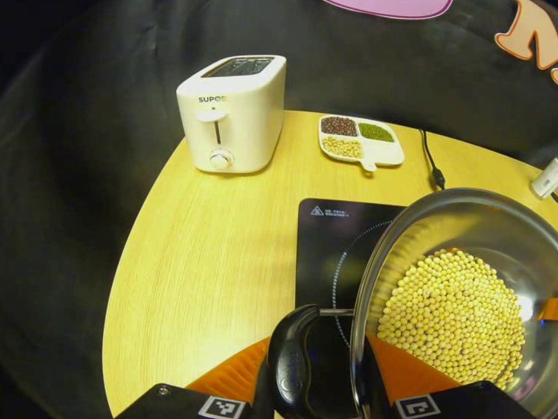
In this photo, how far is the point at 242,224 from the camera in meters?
0.314

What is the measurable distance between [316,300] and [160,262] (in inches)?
7.91

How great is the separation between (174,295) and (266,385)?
0.668 feet

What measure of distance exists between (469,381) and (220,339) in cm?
25.6

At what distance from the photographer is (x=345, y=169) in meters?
0.386

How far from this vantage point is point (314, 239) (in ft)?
0.809

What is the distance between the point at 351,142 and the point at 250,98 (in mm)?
224

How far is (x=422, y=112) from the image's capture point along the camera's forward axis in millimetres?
450

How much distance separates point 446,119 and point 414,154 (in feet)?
0.572

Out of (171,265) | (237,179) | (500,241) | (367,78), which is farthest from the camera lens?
(367,78)

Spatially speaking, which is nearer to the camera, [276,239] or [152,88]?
[276,239]

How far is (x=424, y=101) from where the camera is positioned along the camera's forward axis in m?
0.422

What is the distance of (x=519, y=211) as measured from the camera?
14.9 cm

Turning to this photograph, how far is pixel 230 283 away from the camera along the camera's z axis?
26.1cm

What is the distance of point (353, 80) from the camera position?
1.411 ft

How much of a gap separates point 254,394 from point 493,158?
728 millimetres

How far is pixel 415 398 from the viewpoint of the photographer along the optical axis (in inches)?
1.94

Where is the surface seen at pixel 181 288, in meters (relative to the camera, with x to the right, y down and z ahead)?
(-0.118, 0.099, 0.256)

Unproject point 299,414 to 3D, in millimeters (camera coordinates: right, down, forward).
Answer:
(3, 104, 72)

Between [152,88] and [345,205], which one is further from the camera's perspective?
[152,88]

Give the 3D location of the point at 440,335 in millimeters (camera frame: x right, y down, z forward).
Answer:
(134, 121, 147)

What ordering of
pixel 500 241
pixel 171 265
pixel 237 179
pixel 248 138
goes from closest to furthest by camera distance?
pixel 500 241, pixel 171 265, pixel 248 138, pixel 237 179

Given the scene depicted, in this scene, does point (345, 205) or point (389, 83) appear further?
point (389, 83)
